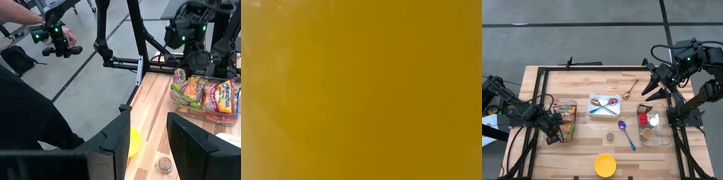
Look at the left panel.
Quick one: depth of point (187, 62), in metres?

That's 0.526 metres.

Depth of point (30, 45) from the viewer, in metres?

It's about 3.400 metres away.

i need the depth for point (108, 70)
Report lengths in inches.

It's roughly 89.2 inches from the lens.

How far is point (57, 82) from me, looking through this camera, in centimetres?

Its depth is about 235.9 centimetres.

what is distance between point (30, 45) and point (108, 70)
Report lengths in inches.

I'd say 81.4 inches.

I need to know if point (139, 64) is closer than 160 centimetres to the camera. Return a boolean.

True

